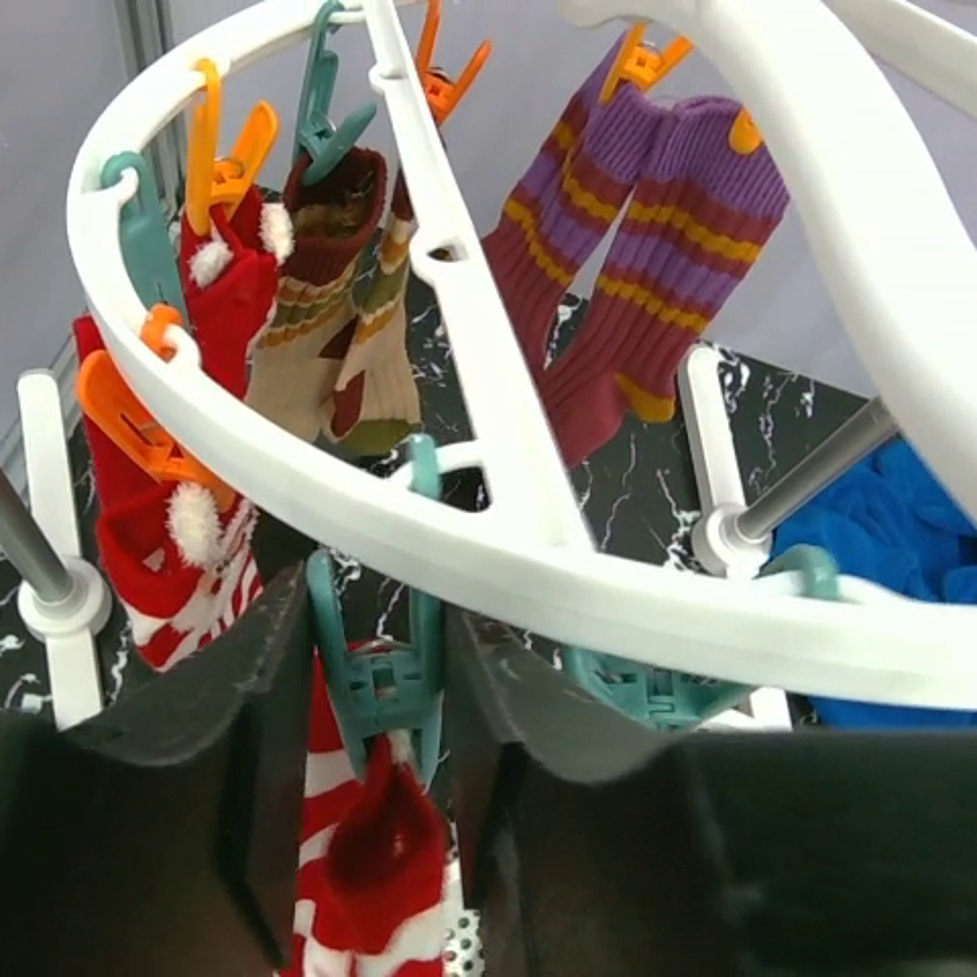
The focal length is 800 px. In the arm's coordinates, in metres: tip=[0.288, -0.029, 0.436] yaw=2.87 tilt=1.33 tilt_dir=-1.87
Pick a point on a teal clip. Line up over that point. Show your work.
Teal clip: pixel (385, 672)
Spot straight below the gripper: (385, 598)
Offset right in the picture ≈ 0.000 m
Offset up in the picture ≈ -0.015 m
Picture right, in the arm's axes = (cos(yaw), sin(yaw)) = (cos(2.87), sin(2.87)) = (-0.963, 0.268)
Picture up, in the arm's axes = (-sin(yaw), cos(yaw)) = (-0.268, -0.963)
Move = offset right × picture right + offset up × picture up = 0.000 × (-0.963, 0.268) + (-0.015) × (-0.268, -0.963) = (0.004, 0.014) m
New position = tip + move = (0.288, -0.029) + (0.004, 0.014) = (0.292, -0.015) m
Length of the move = √(0.004² + 0.014²) = 0.015 m
Lined up before moving (within 0.02 m)? 0.015 < 0.02, so yes
